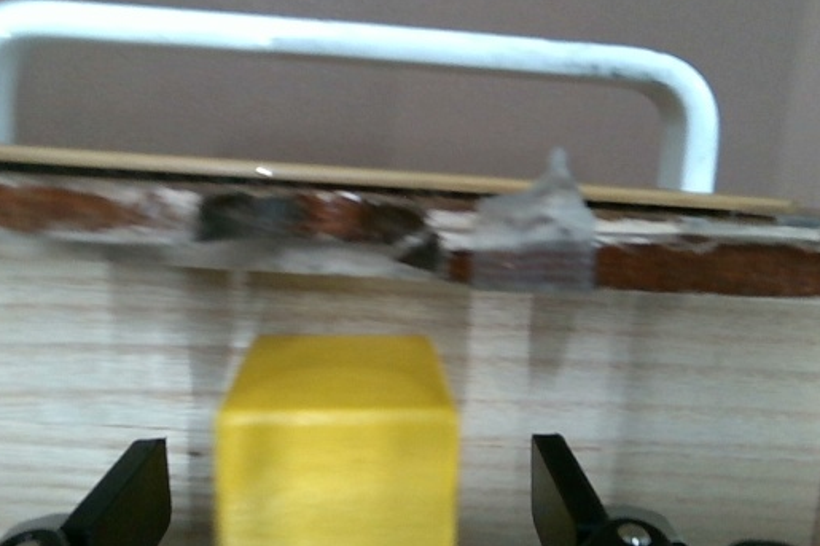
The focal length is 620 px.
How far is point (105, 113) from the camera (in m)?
0.27
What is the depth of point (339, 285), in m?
0.17
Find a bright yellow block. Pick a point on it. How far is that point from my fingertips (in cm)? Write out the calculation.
Where the fingertips would meet: at (350, 448), depth ≈ 16.4 cm
Bright yellow block: at (335, 424), depth ≈ 12.1 cm
Ahead = object depth − fingertip depth = 12.1 − 16.4 = -4.3 cm
Right of the fingertips ≈ 0.0 cm
Down from the fingertips ≈ -2.0 cm
Total distance = √(ahead² + right² + down²) = √((-4.3)² + 0.0² + (-2.0)²) = 4.7 cm
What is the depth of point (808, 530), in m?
0.18
